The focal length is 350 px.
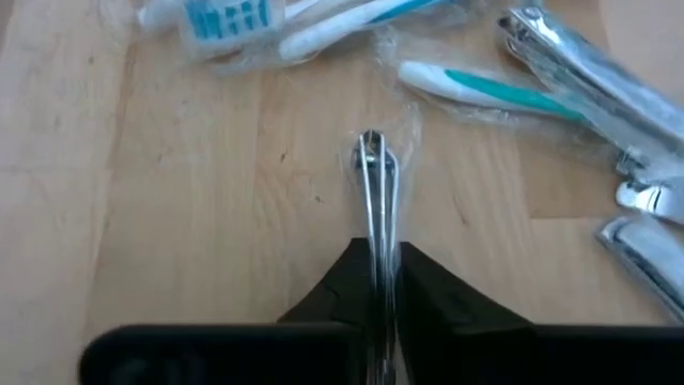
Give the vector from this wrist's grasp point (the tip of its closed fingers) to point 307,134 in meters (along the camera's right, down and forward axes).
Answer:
(-0.023, -0.039, 0.010)

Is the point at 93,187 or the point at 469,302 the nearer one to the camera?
the point at 469,302

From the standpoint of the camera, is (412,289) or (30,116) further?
(30,116)

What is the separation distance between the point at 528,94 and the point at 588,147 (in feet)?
0.101

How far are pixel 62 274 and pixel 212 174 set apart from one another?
0.168ft

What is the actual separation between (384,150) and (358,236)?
0.099ft

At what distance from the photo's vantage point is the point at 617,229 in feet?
0.367

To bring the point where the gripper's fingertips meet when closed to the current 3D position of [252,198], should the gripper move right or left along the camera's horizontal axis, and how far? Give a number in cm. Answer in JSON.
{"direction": "left", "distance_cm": 4.0}

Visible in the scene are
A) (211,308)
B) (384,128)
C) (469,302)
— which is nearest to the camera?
(469,302)

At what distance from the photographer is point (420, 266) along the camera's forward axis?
0.274 ft

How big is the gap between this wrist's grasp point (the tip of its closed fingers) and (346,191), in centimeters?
2.2

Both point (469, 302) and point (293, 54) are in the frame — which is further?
point (293, 54)

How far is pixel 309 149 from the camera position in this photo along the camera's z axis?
0.385ft

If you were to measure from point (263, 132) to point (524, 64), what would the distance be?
10.4 centimetres

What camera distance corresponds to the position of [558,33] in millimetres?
123

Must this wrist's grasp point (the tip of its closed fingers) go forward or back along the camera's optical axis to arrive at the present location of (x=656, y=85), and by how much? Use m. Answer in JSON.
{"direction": "forward", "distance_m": 0.027}

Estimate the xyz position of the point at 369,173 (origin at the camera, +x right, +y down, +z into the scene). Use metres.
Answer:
(0.008, -0.007, 0.114)

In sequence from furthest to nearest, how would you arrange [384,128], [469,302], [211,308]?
[384,128]
[211,308]
[469,302]

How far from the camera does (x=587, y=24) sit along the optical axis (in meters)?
0.143

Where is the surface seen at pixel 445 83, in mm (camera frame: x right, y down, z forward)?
(36, -39, 122)

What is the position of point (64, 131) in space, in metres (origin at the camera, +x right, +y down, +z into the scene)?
(-0.093, -0.021, 0.113)

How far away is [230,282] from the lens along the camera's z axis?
0.338ft

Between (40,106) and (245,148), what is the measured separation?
71mm

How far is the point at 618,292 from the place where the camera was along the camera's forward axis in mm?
110

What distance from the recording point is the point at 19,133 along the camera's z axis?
0.112 meters

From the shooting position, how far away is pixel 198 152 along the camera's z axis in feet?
0.374

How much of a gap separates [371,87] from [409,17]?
0.122 feet
